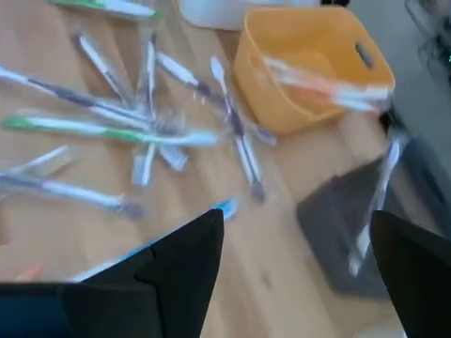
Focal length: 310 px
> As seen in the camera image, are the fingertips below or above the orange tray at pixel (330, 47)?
below
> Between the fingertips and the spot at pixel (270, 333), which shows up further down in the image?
the spot at pixel (270, 333)
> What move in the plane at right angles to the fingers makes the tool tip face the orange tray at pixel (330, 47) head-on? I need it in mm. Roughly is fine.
right by 84 / up by 68
